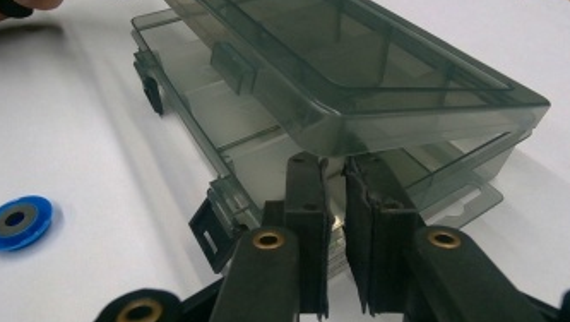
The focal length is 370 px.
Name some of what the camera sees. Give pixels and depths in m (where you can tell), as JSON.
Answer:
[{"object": "raised lid", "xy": [350, 55]}, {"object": "hanging latches", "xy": [214, 235], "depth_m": 0.149}]

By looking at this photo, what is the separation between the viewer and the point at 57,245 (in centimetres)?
17.1

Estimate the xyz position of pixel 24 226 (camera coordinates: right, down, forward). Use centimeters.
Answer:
(-11.5, 2.9, 16.9)

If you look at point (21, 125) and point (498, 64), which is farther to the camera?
point (498, 64)

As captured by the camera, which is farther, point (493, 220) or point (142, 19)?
point (142, 19)

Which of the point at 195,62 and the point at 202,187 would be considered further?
the point at 195,62

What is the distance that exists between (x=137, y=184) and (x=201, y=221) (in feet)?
0.19

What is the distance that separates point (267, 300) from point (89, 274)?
137 mm

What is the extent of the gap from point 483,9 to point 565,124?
15.7 centimetres

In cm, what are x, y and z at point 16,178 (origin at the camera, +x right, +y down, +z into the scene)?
(-14.1, 0.9, 20.0)

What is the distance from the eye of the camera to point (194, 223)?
161 mm

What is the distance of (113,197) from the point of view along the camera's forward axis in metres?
0.19

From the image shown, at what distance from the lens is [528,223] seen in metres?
0.17

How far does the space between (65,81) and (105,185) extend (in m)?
0.11

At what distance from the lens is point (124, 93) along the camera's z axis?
0.25 m

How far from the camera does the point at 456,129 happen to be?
0.401 feet

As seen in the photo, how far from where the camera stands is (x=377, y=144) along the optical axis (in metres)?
0.10

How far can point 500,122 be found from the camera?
141 millimetres
